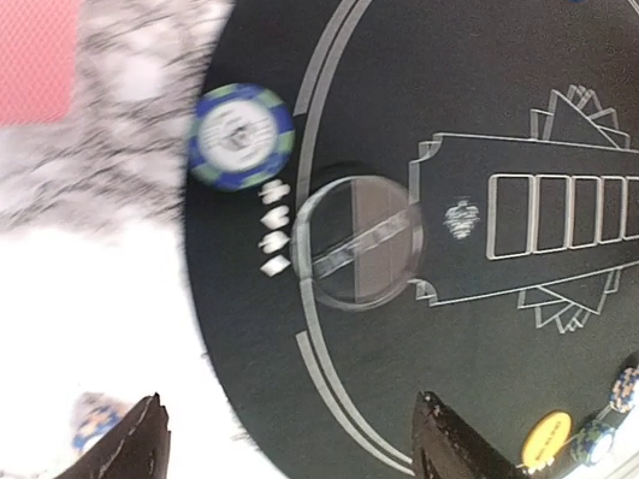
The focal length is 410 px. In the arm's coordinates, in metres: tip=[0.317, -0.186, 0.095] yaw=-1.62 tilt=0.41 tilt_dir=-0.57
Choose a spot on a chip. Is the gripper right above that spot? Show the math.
Chip: pixel (242, 141)
Spot straight below the gripper: (248, 311)
Gap right in the image ≈ -0.003 m
Gap up in the image ≈ 0.073 m
Image right, in the arm's axes = (cos(yaw), sin(yaw)) = (cos(-1.62), sin(-1.62)) = (-0.049, -0.999)
Image up, in the arm's axes = (-sin(yaw), cos(yaw)) = (0.999, -0.049)
Move = gap right * image right + gap up * image up = -0.003 * (-0.049, -0.999) + 0.073 * (0.999, -0.049) = (0.073, -0.001) m
Goal = tip + move = (0.317, -0.186) + (0.073, -0.001) = (0.390, -0.187) m
Distance to move = sqrt(0.073^2 + (-0.001)^2) = 0.073 m
Lined up (within 0.02 m)? 0.073 >= 0.02, so no
